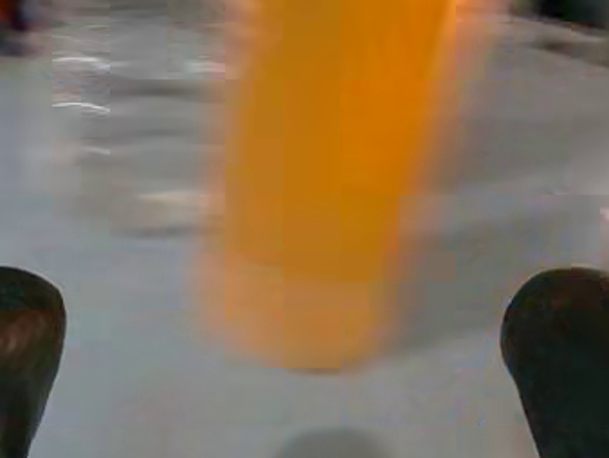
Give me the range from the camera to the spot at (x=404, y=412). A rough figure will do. 19 centimetres.
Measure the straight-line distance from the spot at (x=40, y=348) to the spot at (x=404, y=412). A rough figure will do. 12 centimetres.
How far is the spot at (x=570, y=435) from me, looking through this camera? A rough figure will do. 9 centimetres.
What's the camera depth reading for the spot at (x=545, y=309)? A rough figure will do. 10 centimetres.
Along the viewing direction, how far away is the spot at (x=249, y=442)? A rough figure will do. 17 centimetres.
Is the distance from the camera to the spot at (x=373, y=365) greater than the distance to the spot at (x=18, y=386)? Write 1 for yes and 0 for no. 1
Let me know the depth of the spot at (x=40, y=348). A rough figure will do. 9 centimetres.
